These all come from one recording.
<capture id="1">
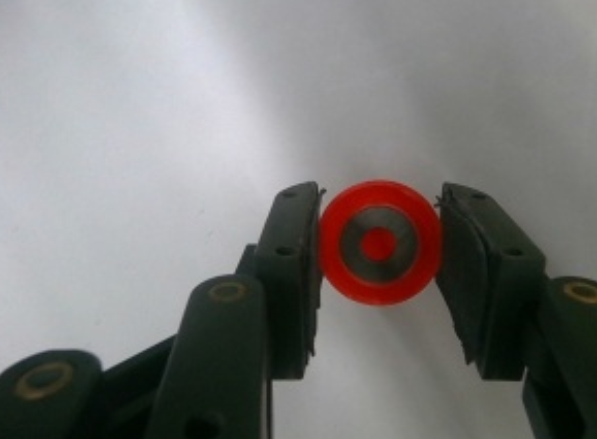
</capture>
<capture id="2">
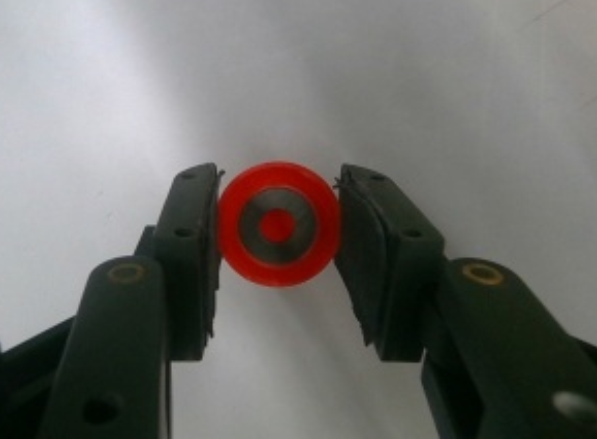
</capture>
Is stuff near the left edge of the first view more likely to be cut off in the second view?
yes

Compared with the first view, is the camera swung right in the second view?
yes

